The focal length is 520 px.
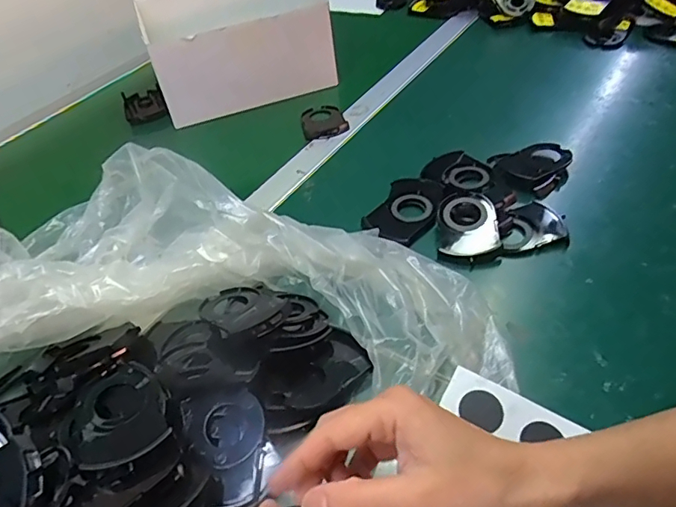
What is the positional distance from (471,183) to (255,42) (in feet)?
1.095

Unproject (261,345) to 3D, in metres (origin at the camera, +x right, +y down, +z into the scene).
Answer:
(-0.059, 0.071, 0.396)

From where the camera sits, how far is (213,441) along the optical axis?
369 mm

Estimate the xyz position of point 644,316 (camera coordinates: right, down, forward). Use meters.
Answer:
(0.248, 0.051, 0.420)

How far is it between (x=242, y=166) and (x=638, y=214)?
0.490 meters

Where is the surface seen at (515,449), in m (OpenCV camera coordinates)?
(0.091, 0.100, 0.265)

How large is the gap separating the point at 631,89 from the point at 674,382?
41.2 cm

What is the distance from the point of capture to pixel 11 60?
1029 millimetres

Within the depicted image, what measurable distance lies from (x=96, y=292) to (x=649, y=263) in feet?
1.533

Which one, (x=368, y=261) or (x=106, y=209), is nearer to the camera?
(x=368, y=261)

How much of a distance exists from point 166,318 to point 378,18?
690 millimetres

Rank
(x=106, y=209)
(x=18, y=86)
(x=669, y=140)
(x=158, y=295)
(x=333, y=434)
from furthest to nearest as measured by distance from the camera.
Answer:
(x=18, y=86)
(x=669, y=140)
(x=106, y=209)
(x=158, y=295)
(x=333, y=434)

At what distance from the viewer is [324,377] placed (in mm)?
392

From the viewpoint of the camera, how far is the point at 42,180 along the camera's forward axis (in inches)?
26.10

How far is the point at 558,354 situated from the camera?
40.4 cm

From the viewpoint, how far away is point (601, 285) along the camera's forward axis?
17.61 inches

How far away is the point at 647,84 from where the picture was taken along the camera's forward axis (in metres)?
0.649

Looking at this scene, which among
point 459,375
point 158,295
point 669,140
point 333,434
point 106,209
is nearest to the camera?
point 333,434

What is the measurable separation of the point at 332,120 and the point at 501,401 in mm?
429

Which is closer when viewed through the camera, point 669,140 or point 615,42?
point 669,140

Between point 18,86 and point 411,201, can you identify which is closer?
point 411,201

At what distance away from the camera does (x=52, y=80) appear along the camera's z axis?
42.90 inches

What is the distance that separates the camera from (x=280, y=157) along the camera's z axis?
73.8 cm
